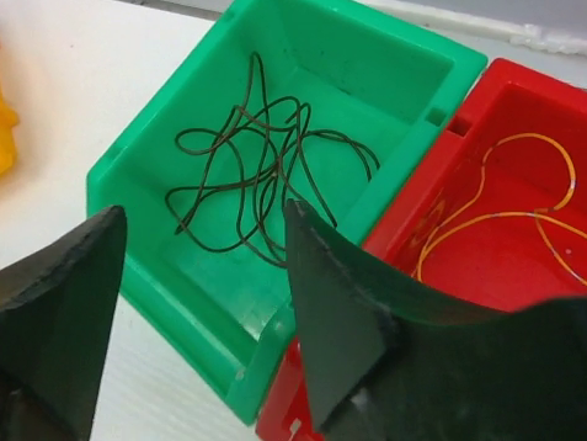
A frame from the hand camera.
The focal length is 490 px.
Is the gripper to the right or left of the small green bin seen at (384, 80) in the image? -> left
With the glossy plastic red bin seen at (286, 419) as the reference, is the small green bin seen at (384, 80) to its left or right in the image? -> right
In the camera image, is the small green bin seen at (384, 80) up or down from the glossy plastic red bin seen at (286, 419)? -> up
